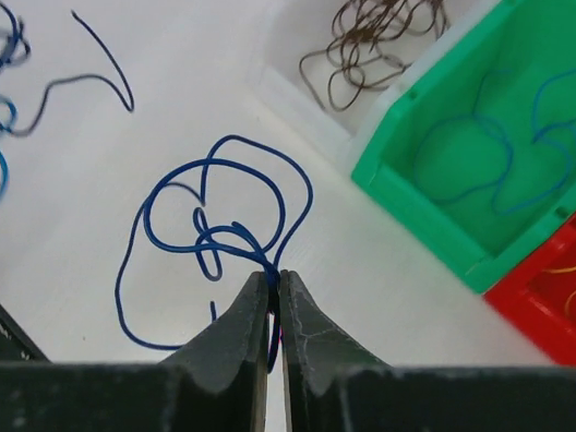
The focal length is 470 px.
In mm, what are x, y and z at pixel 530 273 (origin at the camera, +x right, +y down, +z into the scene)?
(143, 34, 278)

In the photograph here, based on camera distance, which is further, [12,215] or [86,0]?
[86,0]

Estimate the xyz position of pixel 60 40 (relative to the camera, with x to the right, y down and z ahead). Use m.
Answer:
(-0.229, -0.176, 0.470)

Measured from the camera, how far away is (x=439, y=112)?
1.133 feet

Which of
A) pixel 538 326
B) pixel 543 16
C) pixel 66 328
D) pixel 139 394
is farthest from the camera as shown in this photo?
pixel 66 328

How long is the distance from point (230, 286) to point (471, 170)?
20.5 centimetres

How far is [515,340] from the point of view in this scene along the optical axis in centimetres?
32.4

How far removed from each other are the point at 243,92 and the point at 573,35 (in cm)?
24.8

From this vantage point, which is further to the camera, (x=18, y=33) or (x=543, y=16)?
(x=18, y=33)

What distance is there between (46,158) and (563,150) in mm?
437

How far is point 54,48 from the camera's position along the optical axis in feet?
1.540

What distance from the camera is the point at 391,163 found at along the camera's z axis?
0.345 metres

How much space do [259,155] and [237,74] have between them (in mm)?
82

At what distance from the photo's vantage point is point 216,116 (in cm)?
41.4

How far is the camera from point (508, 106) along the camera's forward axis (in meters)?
0.367

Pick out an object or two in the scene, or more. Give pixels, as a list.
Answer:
- separate dark blue cable (219, 208)

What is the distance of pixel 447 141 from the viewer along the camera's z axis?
1.203 feet

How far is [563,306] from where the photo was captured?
31.8 cm
